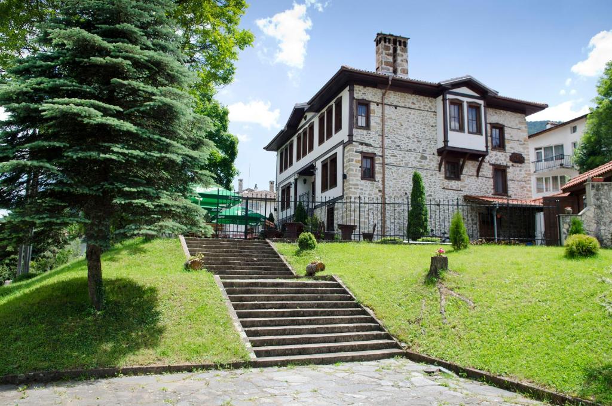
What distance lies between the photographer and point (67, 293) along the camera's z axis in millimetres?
8555

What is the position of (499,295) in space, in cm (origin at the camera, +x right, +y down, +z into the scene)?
(406, 194, 870)

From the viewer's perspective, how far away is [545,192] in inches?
1439

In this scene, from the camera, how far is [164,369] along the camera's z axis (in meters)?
6.36

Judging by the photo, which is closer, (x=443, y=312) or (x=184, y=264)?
(x=443, y=312)

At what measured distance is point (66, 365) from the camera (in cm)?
611

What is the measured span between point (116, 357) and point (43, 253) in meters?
15.4

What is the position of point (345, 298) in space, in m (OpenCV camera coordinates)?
(0.96, 2.29, 10.03)

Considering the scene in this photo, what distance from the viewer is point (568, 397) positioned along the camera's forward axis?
5.20 m

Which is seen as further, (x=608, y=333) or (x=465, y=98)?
(x=465, y=98)

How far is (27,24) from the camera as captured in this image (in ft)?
43.3

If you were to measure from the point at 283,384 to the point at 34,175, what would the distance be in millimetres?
5516

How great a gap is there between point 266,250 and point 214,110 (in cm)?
2067

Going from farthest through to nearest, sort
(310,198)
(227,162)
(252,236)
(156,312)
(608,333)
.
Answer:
(227,162) > (310,198) > (252,236) > (156,312) > (608,333)

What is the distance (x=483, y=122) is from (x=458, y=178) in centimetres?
322

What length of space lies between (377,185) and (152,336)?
14449 millimetres

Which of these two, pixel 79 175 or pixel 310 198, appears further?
pixel 310 198

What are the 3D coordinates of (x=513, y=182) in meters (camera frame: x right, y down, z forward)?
(11.44, -1.16, 22.97)

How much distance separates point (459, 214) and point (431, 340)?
288 inches

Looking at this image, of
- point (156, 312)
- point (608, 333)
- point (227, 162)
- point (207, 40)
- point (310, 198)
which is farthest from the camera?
point (227, 162)

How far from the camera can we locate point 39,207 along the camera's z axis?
7.04 m

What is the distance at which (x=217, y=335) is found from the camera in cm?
739

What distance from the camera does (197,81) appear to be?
9.20m
